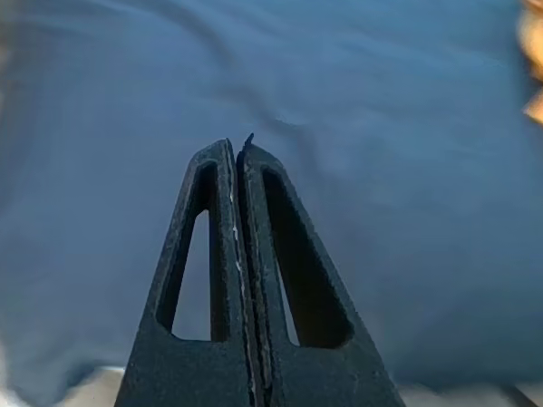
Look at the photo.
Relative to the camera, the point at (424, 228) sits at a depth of 0.43m.
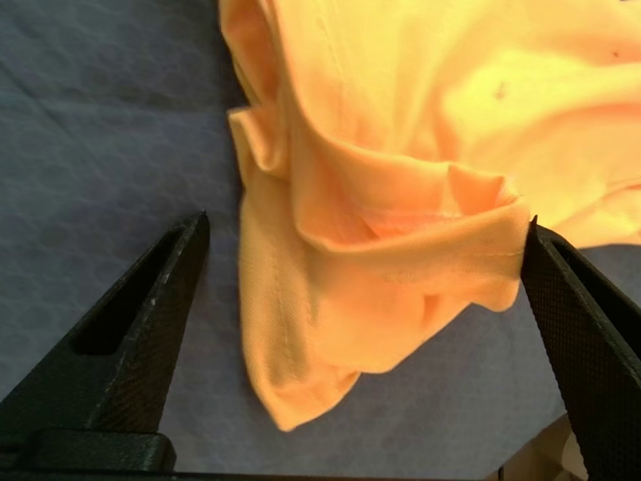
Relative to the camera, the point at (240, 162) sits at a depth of 0.13m.
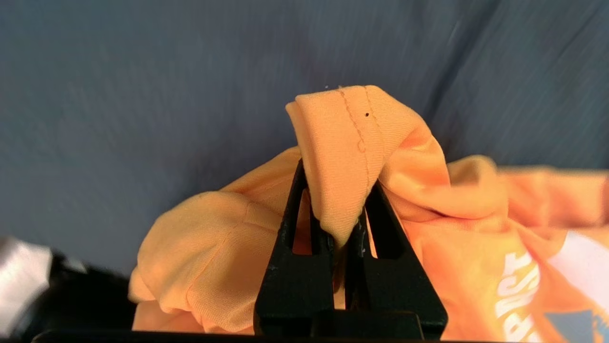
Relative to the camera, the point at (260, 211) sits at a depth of 0.15m.
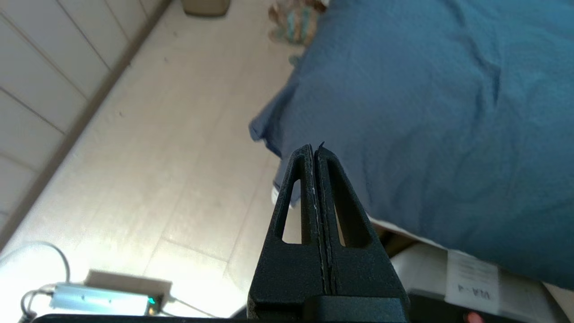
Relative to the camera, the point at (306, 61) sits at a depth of 0.37m.
